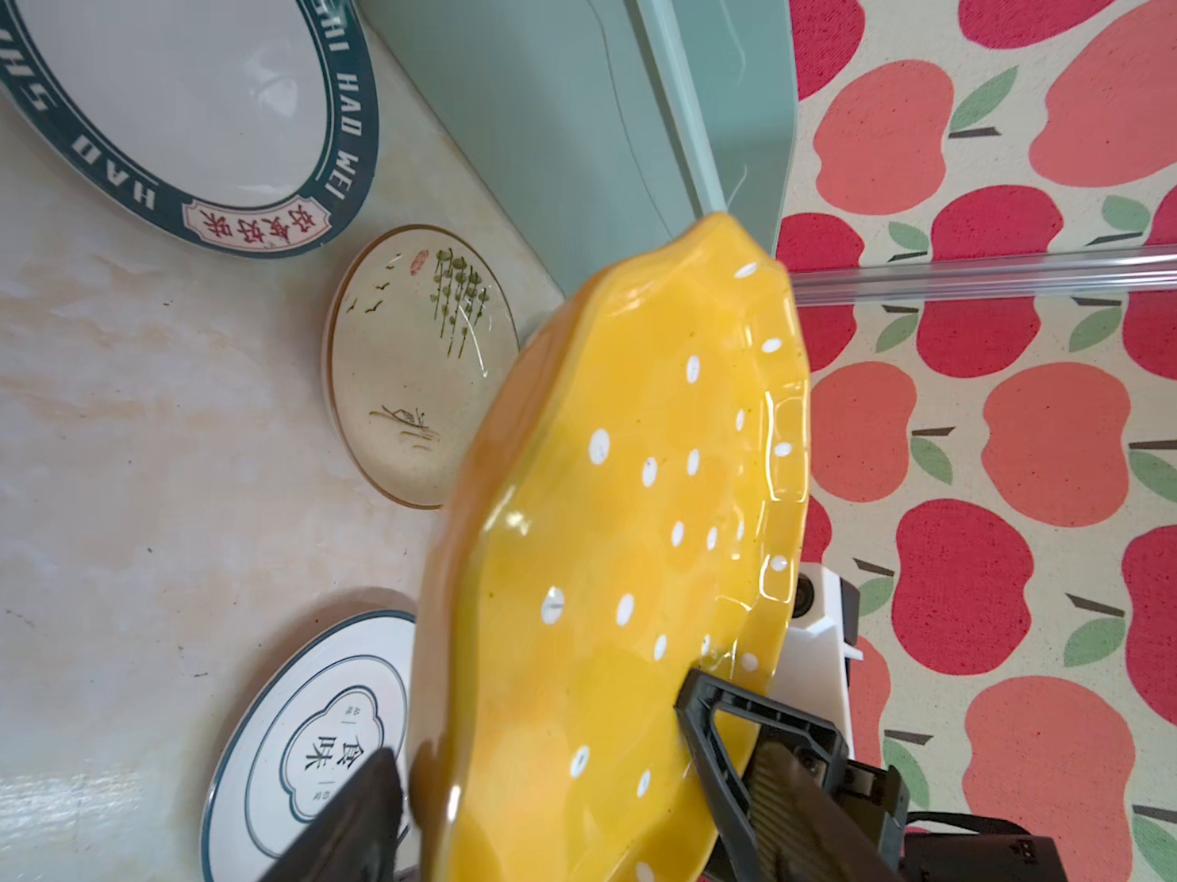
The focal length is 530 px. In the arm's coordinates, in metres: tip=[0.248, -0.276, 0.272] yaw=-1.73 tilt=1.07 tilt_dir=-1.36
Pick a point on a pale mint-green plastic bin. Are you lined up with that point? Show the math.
Pale mint-green plastic bin: at (615, 110)
Where the gripper would land, going straight down: (474, 732)
Gap right in the picture: about 0.241 m
Gap up in the picture: about 0.219 m
Picture right, in the arm's axes = (cos(yaw), sin(yaw)) = (cos(-1.73), sin(-1.73)) = (-0.159, -0.987)
Picture up, in the arm's axes = (-sin(yaw), cos(yaw)) = (0.987, -0.159)
Move = gap right * picture right + gap up * picture up = 0.241 * (-0.159, -0.987) + 0.219 * (0.987, -0.159) = (0.178, -0.273) m
Goal = tip + move = (0.248, -0.276) + (0.178, -0.273) = (0.426, -0.549) m
Length of the move = sqrt(0.178^2 + (-0.273)^2) = 0.326 m
Lined up (within 0.02 m)? 0.326 >= 0.02, so no
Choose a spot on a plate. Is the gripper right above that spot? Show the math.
Plate: at (207, 107)
Where the gripper would land, going straight down: (474, 732)
Gap right in the picture: about 0.079 m, ignoring height (the point only appears left of the landing spot because of the viewpoint)
Gap up in the picture: about 0.190 m
Picture right, in the arm's axes = (cos(yaw), sin(yaw)) = (cos(-1.73), sin(-1.73)) = (-0.159, -0.987)
Picture up, in the arm's axes = (-sin(yaw), cos(yaw)) = (0.987, -0.159)
Move = gap right * picture right + gap up * picture up = 0.079 * (-0.159, -0.987) + 0.190 * (0.987, -0.159) = (0.175, -0.108) m
Goal = tip + move = (0.248, -0.276) + (0.175, -0.108) = (0.423, -0.384) m
Length of the move = sqrt(0.175^2 + (-0.108)^2) = 0.206 m
Lined up (within 0.02 m)? 0.206 >= 0.02, so no
